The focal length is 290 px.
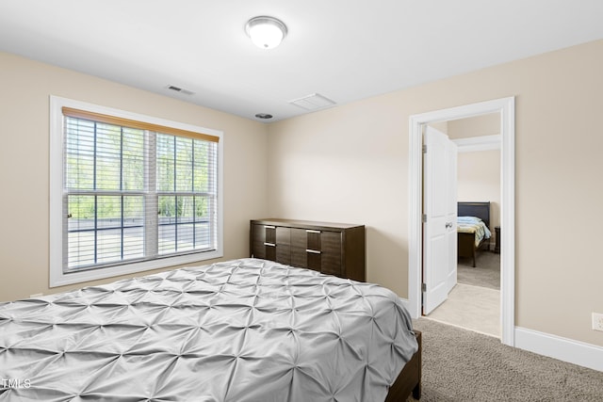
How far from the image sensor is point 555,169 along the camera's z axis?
234 cm

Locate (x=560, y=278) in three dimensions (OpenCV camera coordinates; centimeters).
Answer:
(208, 62, 233)

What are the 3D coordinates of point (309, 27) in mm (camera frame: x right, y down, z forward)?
(57, -1234, 2059)

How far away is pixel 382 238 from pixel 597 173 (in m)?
1.87

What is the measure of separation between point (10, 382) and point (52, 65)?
2813mm

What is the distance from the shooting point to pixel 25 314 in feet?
4.91

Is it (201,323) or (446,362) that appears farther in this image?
(446,362)

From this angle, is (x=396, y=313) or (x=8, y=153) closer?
(x=396, y=313)

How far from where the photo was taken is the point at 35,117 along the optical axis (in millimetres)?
2551

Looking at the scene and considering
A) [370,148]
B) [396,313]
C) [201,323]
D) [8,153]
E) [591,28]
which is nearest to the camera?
[201,323]

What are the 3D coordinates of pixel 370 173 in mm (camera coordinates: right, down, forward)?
(834, -329, 3484)

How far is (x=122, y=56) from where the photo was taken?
2.48 meters

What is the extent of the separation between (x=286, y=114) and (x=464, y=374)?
3530mm

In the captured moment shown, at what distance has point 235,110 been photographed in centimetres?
397

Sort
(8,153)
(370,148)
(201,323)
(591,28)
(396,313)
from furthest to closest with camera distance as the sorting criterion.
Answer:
1. (370,148)
2. (8,153)
3. (591,28)
4. (396,313)
5. (201,323)

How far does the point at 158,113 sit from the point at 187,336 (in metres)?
2.91

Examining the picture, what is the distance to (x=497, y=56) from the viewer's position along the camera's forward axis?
2.45 metres

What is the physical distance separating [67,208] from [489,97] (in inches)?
161

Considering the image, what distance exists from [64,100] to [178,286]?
2185mm

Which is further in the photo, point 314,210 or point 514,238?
point 314,210

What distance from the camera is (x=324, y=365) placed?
1163 millimetres

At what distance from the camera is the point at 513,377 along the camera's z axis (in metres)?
2.07

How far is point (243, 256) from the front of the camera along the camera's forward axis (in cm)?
433
